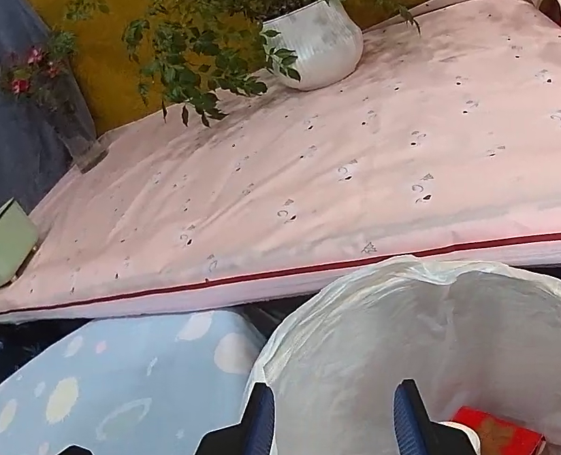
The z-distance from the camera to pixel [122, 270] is 450 mm.
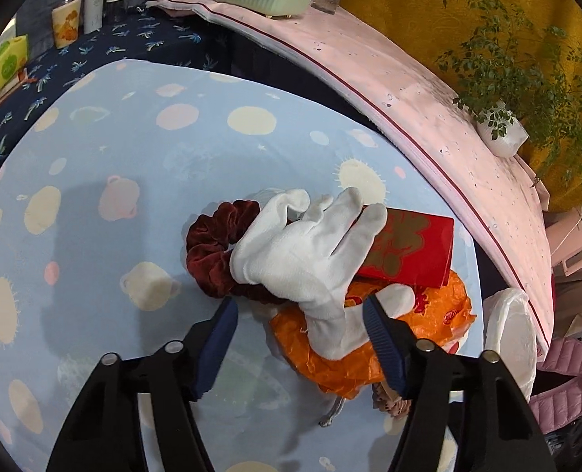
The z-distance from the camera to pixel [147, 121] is 199 mm.
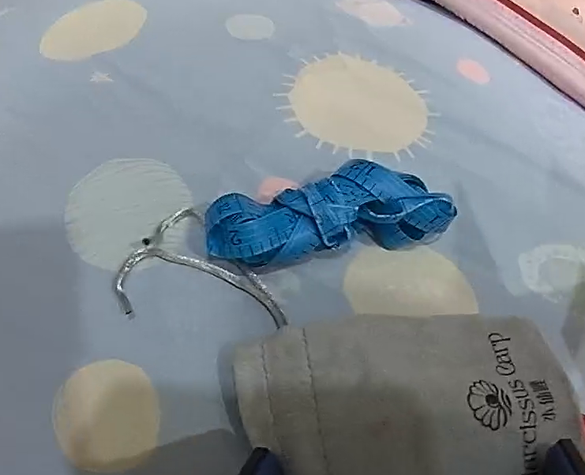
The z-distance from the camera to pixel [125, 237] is 158 mm.
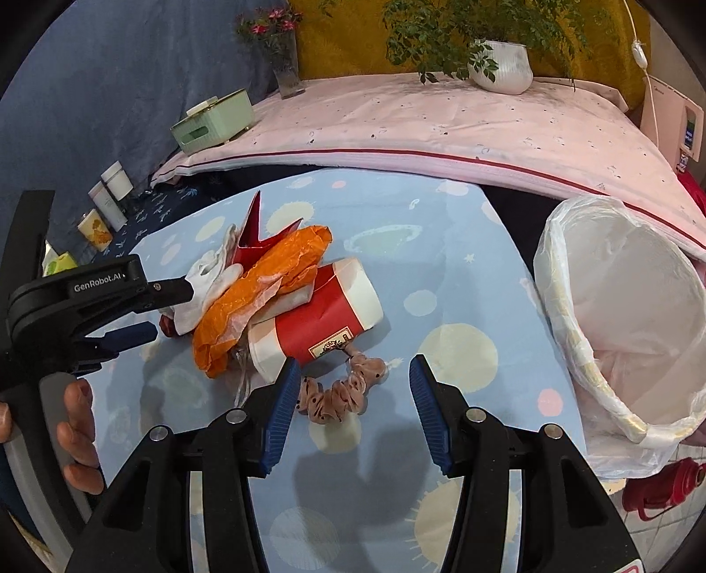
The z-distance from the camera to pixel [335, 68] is 806 mm.
